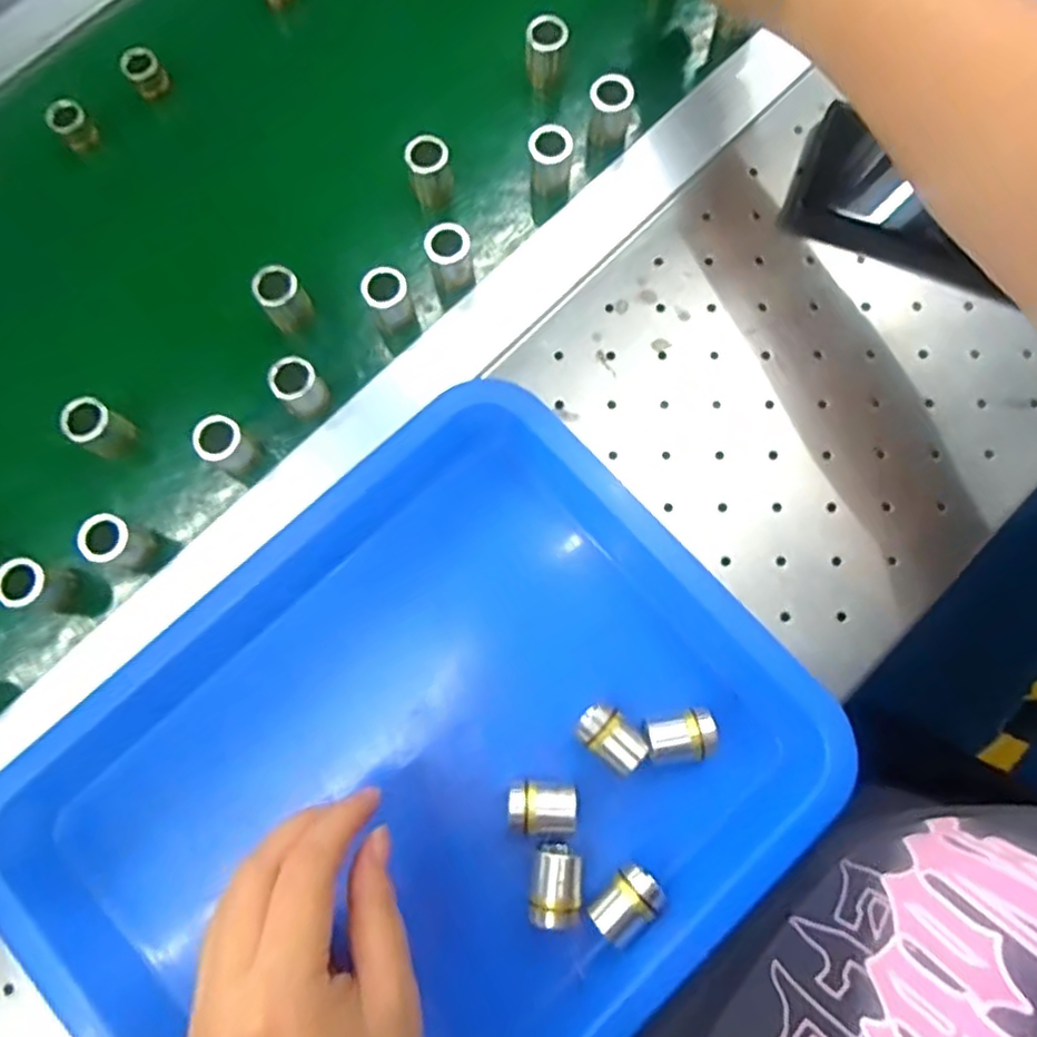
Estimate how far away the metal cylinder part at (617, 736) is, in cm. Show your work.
Endpoints: (585, 710), (641, 765)
Actual size: about 3.7 cm
Apparent size = sqrt((641 - 585)^2 + (765 - 710)^2) = 78 px
Focal length: about 720 px
Distance = focal length * actual size / apparent size = 720 * 3.7 / 78 = 34.2 cm
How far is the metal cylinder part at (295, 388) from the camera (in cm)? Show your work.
Endpoints: (278, 360), (320, 415)
Actual size: about 3.6 cm
Apparent size = sqrt((320 - 278)^2 + (415 - 360)^2) = 69 px
Distance = focal length * actual size / apparent size = 720 * 3.6 / 69 = 37.6 cm
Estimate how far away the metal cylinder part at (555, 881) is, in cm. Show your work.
Endpoints: (557, 842), (556, 930)
Actual size: about 3.9 cm
Apparent size = sqrt((557 - 556)^2 + (930 - 842)^2) = 88 px
Distance = focal length * actual size / apparent size = 720 * 3.9 / 88 = 31.9 cm
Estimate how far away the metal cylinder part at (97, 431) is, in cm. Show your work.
Endpoints: (64, 406), (129, 451)
Actual size: about 4.1 cm
Apparent size = sqrt((129 - 64)^2 + (451 - 406)^2) = 79 px
Distance = focal length * actual size / apparent size = 720 * 4.1 / 79 = 37.4 cm
